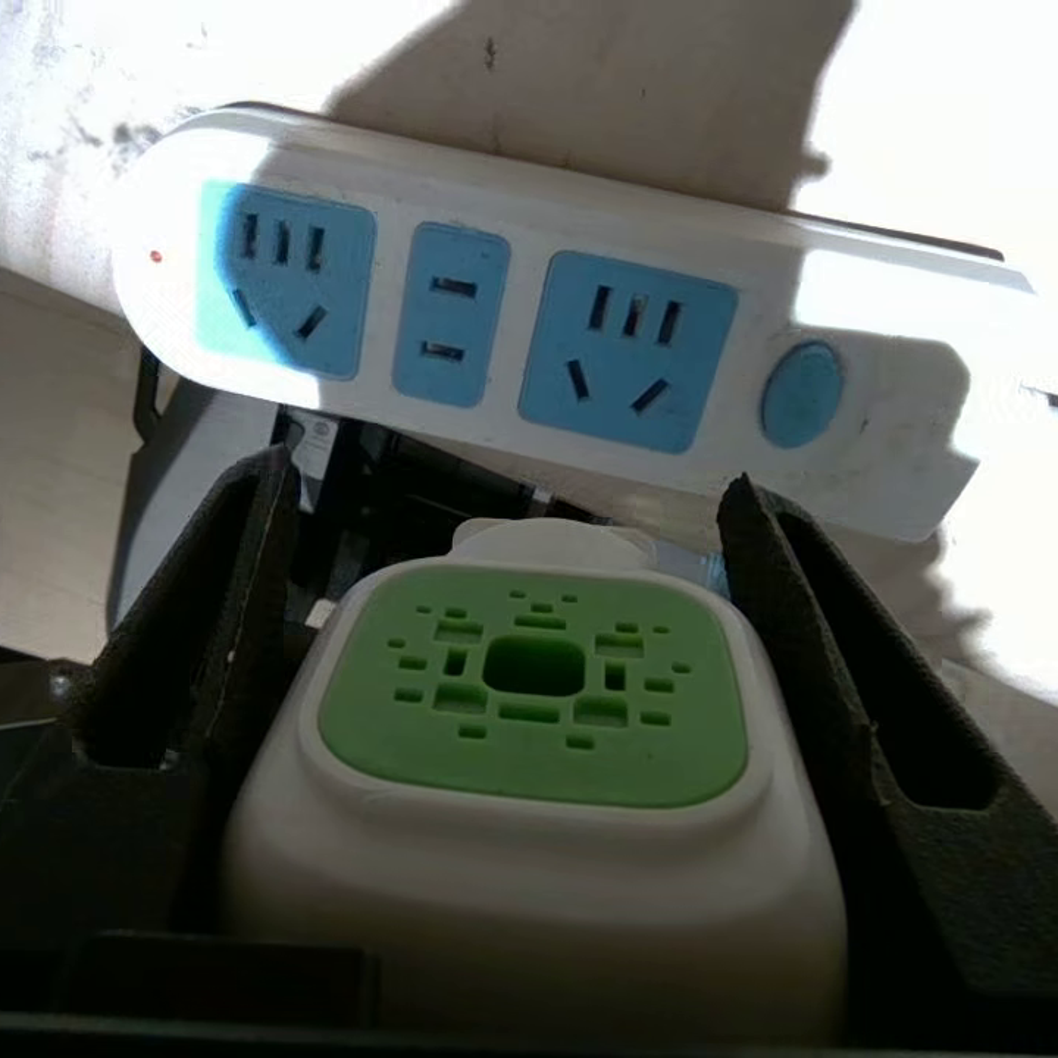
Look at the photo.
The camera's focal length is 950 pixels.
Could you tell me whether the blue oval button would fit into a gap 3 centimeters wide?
yes

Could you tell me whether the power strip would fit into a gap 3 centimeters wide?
no

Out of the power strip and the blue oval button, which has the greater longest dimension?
the power strip

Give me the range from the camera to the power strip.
19.2 centimeters

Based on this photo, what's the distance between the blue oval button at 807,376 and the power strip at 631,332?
3.6 centimeters

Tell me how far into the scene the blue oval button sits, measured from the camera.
19.0 centimeters

